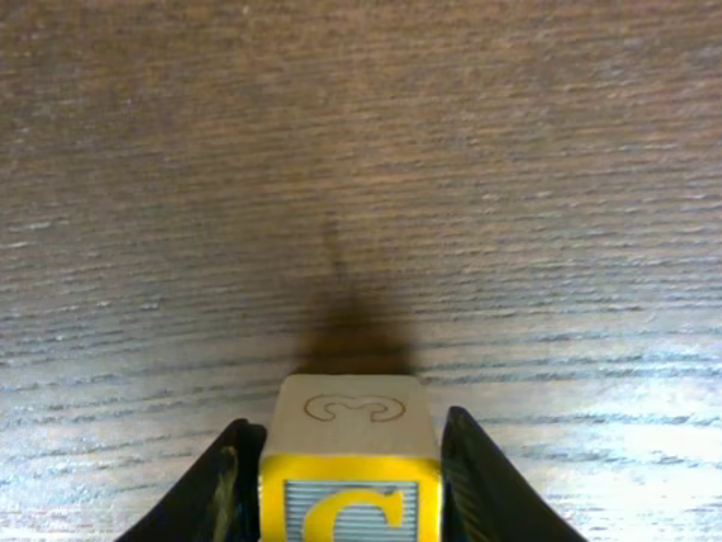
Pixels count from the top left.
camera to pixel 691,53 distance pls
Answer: I'd estimate 9.4 centimeters.
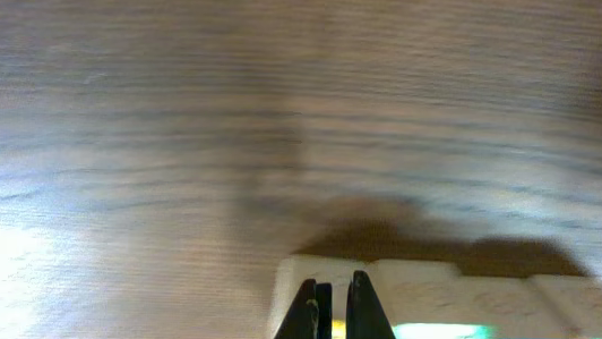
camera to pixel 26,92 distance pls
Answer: I'd estimate 10.7 centimeters.
